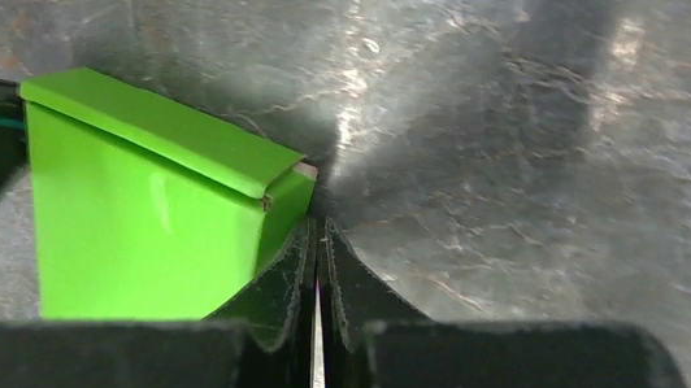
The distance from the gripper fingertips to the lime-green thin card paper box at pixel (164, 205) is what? 4.3 cm
